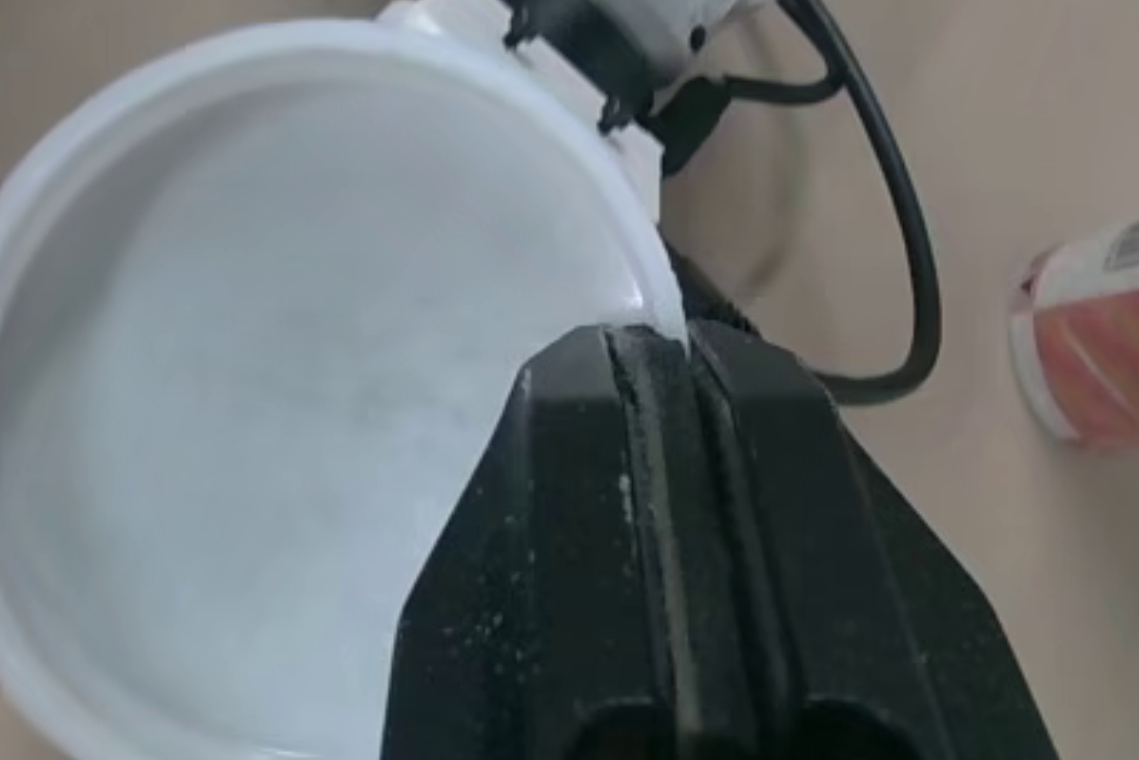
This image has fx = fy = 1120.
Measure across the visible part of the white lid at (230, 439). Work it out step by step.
Real span ≈ 6.5 cm
Edges: (48, 733), (474, 45)
Apparent span = √((474 − 48)² + (733 − 45)²) = 809 px
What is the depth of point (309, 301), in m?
0.104
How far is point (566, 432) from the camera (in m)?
0.071
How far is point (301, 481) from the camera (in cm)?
10.4
